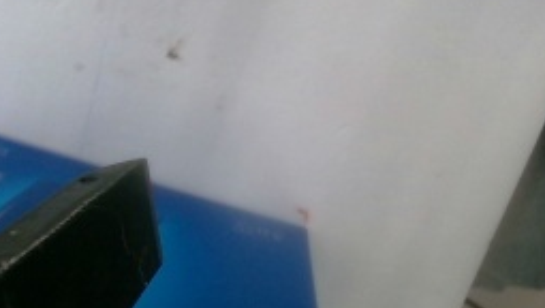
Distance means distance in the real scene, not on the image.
How far is pixel <300, 148> away from pixel <313, 242>? Answer: Close to 0.070 m.
Can you tell how far pixel <313, 242> is from the camera? Answer: Pixel <313, 242> sits about 0.332 m away.
Any idea how far pixel <144, 45> is from pixel <246, 52>? Answer: That's roughly 0.063 m.
How far away from the viewer does pixel <364, 202> sit? Answer: Depth: 0.324 m.
How far apart, point to point, are pixel <518, 65> and pixel <443, 172>? Answer: Best guess: 0.090 m.
